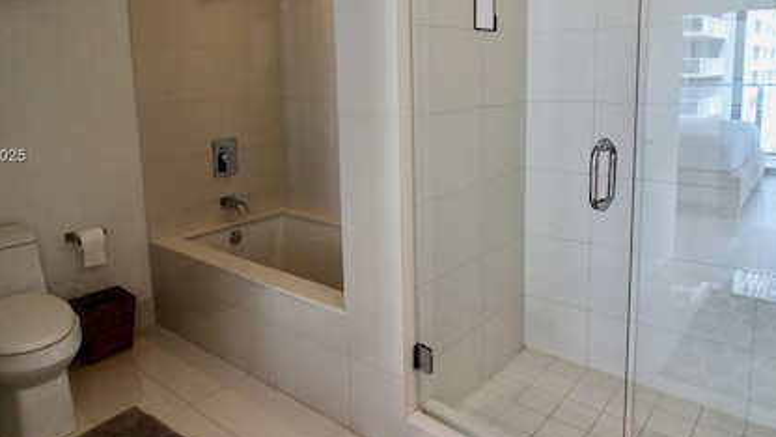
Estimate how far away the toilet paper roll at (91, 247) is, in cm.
269.1
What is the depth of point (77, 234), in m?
2.69
